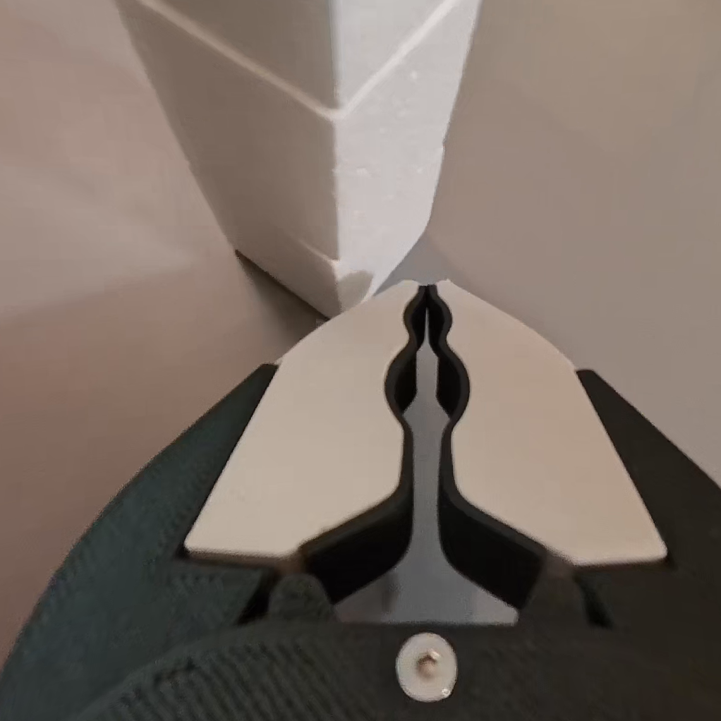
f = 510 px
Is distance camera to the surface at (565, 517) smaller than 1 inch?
no

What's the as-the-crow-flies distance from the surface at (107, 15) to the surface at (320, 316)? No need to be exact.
~6 inches

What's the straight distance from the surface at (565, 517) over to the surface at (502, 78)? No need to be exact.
~8 inches

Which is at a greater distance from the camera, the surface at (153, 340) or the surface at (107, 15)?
the surface at (107, 15)

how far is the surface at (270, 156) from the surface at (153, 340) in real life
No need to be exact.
~4 inches

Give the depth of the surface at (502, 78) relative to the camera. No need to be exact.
~8 inches

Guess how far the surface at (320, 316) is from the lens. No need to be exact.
~7 inches

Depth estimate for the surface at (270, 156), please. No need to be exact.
~4 inches

